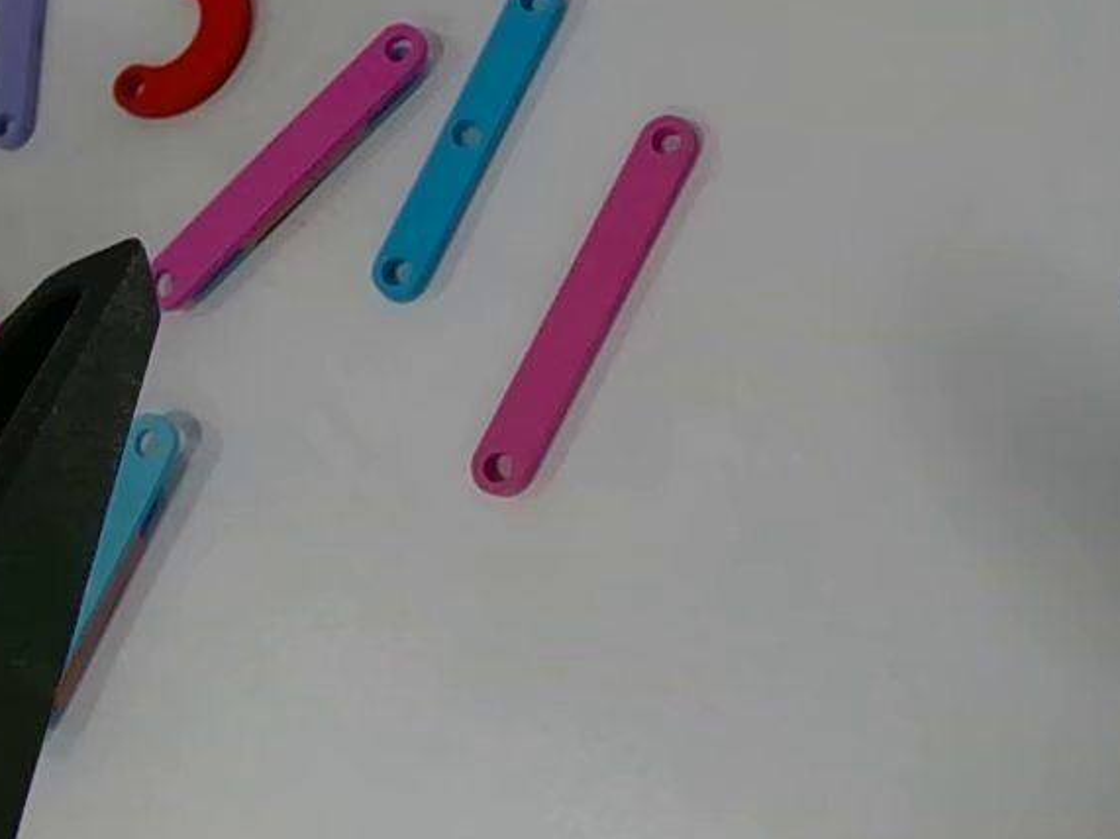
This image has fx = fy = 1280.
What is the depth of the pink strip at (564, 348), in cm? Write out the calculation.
Actual size ≈ 13.0 cm
Endpoints: (490, 493), (683, 120)
Apparent size = √((683 − 490)² + (493 − 120)²) = 420 px
Depth = focal length × actual size / apparent size = 1280 × 13.0 / 420 = 39.6 cm
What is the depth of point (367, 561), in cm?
39.8
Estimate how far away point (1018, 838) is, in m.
0.323
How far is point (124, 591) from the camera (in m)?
0.423
